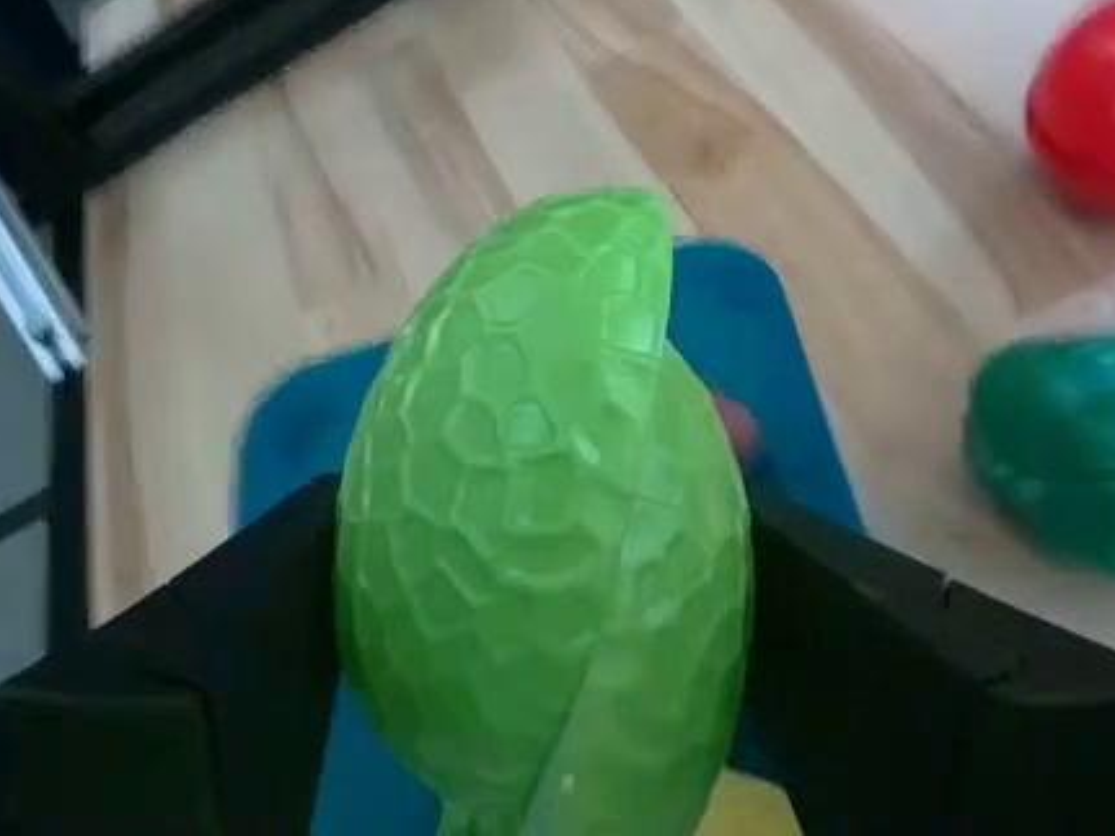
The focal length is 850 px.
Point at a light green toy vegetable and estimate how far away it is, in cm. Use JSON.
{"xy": [547, 555], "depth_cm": 7.3}
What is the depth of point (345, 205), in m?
0.334
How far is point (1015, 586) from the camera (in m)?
0.179
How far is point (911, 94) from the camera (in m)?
0.253
